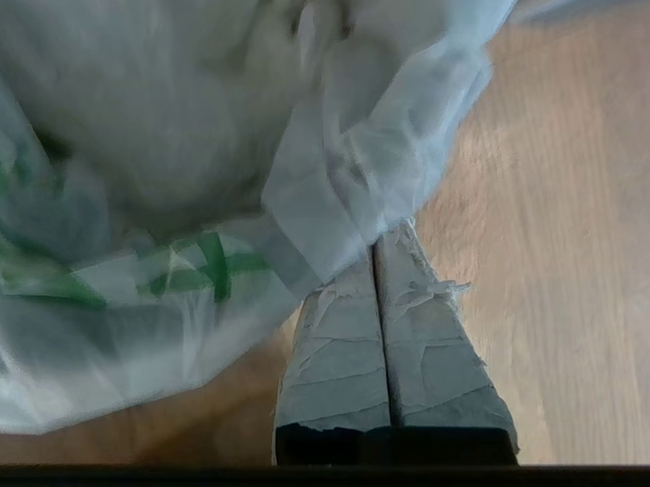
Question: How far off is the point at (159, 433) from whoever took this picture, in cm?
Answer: about 45.6 centimetres

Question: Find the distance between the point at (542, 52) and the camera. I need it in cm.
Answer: about 42.4 centimetres

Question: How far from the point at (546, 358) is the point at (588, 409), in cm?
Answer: about 11.2 centimetres

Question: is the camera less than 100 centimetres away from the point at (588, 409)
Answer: yes

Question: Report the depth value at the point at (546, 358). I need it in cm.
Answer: about 52.2 centimetres

